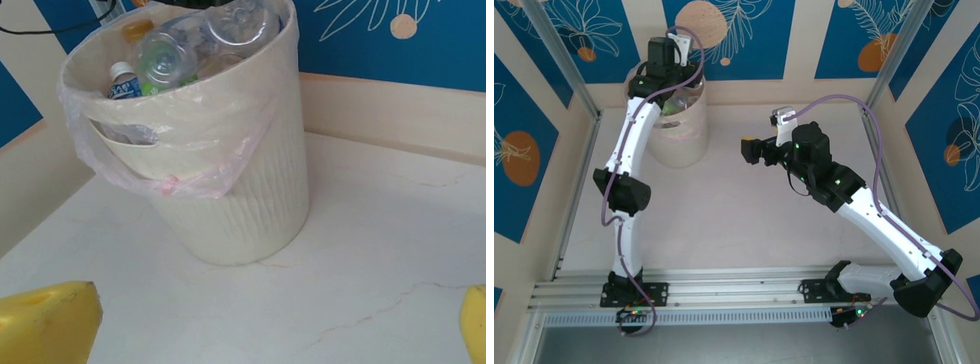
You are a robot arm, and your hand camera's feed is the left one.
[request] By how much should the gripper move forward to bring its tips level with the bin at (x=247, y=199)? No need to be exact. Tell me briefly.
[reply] 29 cm or so.
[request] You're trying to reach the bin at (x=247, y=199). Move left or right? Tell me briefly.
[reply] Left for the bin at (x=247, y=199).
